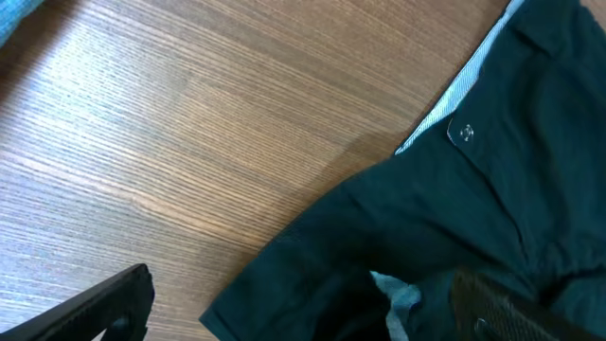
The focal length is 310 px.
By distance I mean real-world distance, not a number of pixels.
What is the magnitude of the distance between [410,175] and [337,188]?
67 millimetres

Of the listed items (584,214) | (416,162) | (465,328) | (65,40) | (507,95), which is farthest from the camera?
(584,214)

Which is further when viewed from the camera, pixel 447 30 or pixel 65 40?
pixel 447 30

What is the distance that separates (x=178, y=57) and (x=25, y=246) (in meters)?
0.152

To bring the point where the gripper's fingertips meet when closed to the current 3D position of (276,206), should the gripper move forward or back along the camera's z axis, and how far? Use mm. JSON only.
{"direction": "forward", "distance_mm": 139}

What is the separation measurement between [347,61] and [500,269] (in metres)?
0.251

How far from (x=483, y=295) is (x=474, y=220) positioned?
0.236 meters

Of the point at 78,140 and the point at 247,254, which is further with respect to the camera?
the point at 247,254

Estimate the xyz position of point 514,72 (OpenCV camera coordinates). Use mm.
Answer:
(196, -92, 282)

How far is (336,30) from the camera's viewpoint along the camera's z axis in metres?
0.240

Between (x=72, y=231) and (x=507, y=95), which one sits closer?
(x=72, y=231)

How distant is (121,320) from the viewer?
8.1 centimetres

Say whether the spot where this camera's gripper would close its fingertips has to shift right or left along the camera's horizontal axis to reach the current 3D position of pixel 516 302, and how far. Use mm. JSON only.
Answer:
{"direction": "right", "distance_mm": 49}

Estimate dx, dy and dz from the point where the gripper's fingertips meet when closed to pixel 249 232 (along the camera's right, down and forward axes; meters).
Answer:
(-0.039, 0.012, 0.134)

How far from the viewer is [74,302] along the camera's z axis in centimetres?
6.8

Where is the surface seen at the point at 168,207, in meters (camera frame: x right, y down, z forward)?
(-0.093, 0.025, 0.210)

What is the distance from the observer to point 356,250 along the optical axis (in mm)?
253

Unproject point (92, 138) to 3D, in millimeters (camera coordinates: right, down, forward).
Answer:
(-134, -21, 193)

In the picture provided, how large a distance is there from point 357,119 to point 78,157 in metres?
0.198

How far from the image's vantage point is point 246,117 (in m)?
0.223

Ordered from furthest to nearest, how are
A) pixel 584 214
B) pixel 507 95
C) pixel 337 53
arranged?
pixel 584 214
pixel 507 95
pixel 337 53

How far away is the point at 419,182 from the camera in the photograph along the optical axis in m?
0.262

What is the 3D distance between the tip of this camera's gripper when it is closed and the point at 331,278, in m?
0.162

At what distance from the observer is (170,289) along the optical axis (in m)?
0.215

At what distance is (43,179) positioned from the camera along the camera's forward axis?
18.7 cm

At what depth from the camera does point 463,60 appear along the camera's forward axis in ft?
0.919

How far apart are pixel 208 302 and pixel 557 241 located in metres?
0.351
